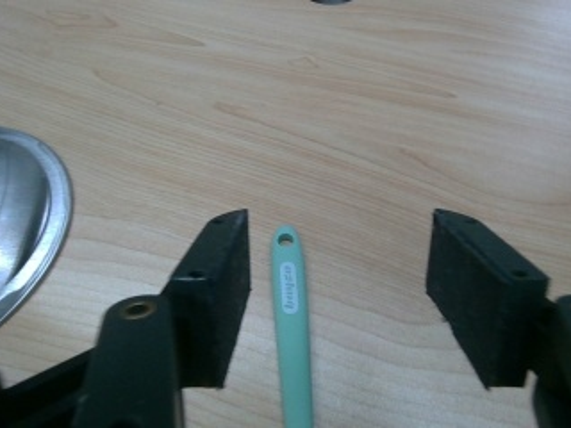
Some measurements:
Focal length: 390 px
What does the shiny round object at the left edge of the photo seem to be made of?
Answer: It seems to be made of metal.
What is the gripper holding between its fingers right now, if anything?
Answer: Nothing, it isn't holding anything
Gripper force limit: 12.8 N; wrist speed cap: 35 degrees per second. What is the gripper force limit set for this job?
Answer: 12.8 N
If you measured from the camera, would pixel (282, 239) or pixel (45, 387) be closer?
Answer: pixel (45, 387)
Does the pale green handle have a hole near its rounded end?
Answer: Yes, there is a small hole near its rounded end.
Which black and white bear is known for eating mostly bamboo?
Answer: The giant panda
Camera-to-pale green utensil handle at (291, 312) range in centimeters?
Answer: 16.6 centimetres
